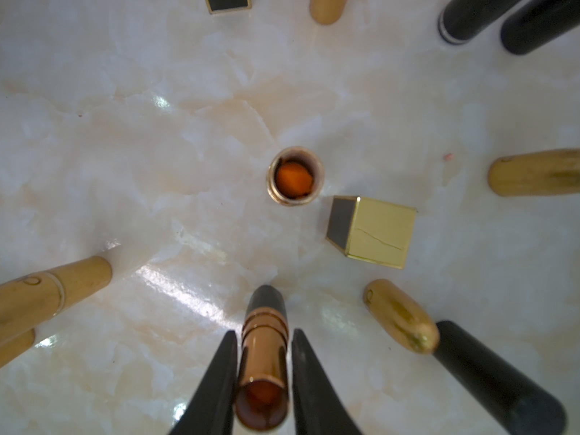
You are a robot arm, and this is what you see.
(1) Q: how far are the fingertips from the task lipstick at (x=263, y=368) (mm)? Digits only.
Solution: 25
